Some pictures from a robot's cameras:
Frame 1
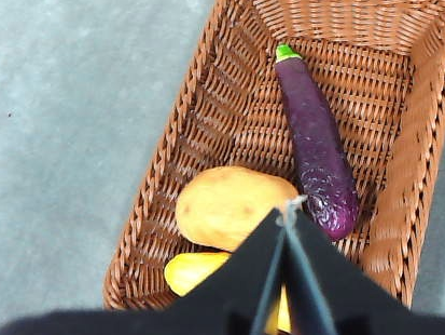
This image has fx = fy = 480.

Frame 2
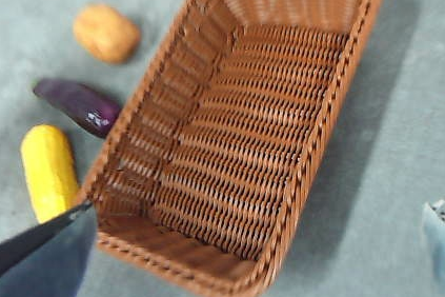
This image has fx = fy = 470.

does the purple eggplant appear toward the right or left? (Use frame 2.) Left.
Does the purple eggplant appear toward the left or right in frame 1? Right.
